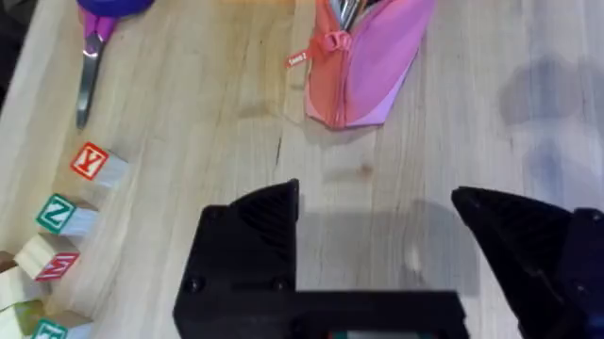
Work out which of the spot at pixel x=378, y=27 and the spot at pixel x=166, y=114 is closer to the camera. In this photo, of the spot at pixel x=378, y=27 and the spot at pixel x=166, y=114, the one closer to the camera is the spot at pixel x=378, y=27.
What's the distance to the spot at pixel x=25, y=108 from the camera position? As far as I can tell, the spot at pixel x=25, y=108 is 380 mm from the camera.
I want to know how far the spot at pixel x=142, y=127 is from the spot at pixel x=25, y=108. The segment joining the spot at pixel x=142, y=127 and the spot at pixel x=25, y=108 has a length of 146 mm.
